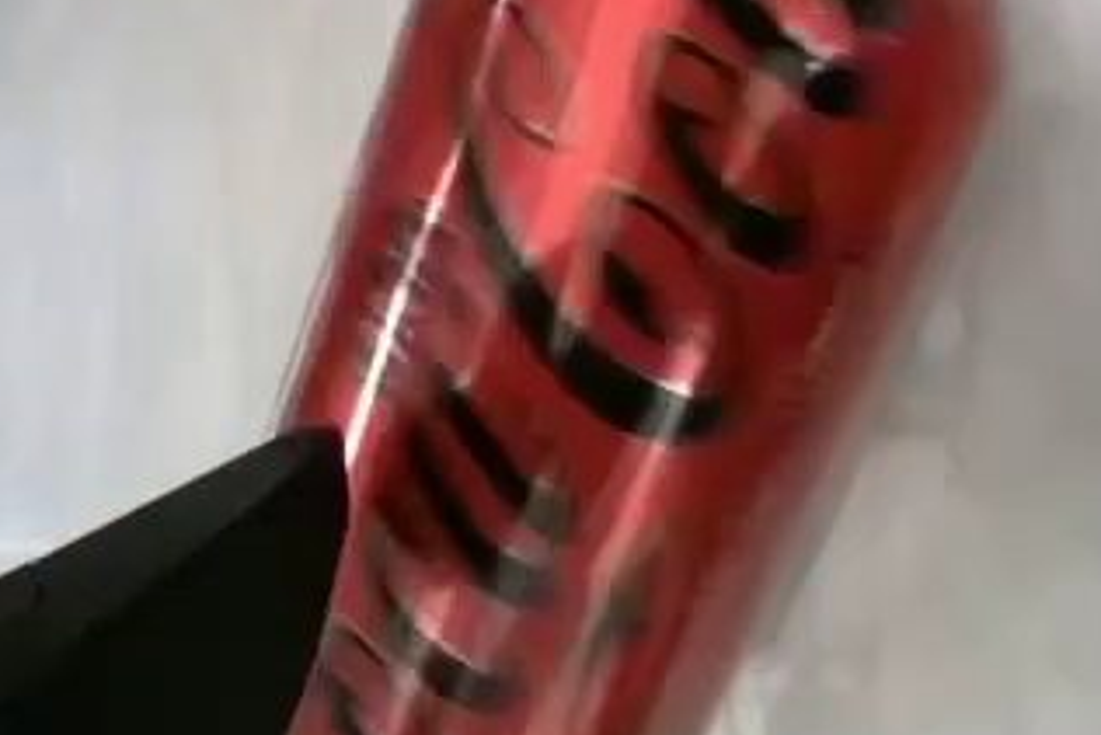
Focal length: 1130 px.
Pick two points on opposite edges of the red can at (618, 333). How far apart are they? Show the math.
Actual size ≈ 5.7 cm
Edges: (335, 232), (843, 414)
Size in the image = √((843 - 335)² + (414 - 232)²) = 540 px
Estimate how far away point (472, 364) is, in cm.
11.0
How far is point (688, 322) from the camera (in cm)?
10.7
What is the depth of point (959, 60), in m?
0.109
